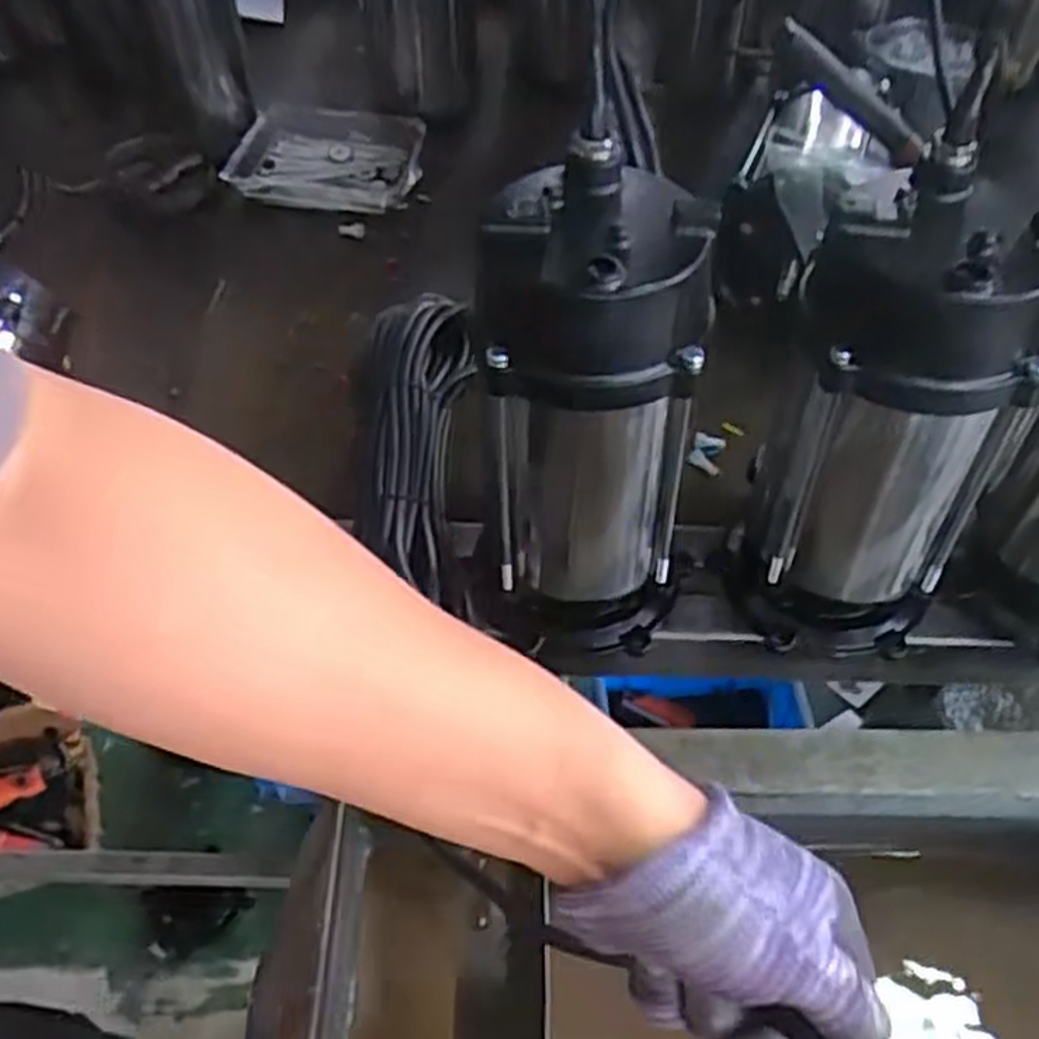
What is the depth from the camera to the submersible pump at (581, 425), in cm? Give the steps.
Edge pixels: (601, 140), (581, 650)
Physical size across the line of sight ≈ 29.4 cm
Size in pixels = √((601 - 581)² + (650 - 140)²) = 510 px
Focal length ≈ 960 px
Distance from the camera = focal length · physical size / size in pixels = 960 · 29.4 / 510 = 55.3 cm
